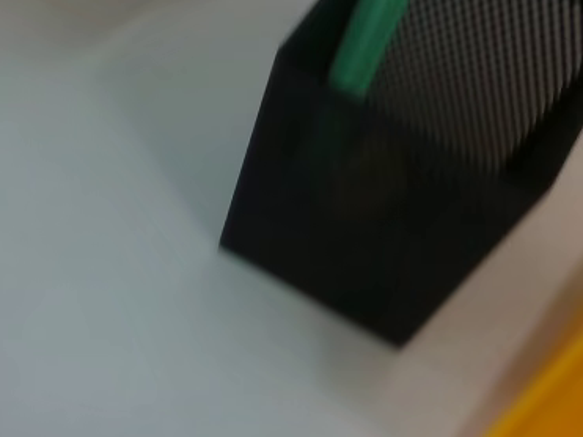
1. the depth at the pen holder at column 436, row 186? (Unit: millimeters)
Roughly 241 mm from the viewpoint.
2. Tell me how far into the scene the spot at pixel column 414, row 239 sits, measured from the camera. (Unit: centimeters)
26.5 cm.
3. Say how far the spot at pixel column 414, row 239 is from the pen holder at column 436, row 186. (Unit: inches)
Best guess: 1.1 in.
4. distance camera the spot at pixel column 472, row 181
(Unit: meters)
Somewhere near 0.233 m.
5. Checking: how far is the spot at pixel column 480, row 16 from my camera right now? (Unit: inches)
Approximately 11.1 in.
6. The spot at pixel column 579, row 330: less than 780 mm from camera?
Yes.
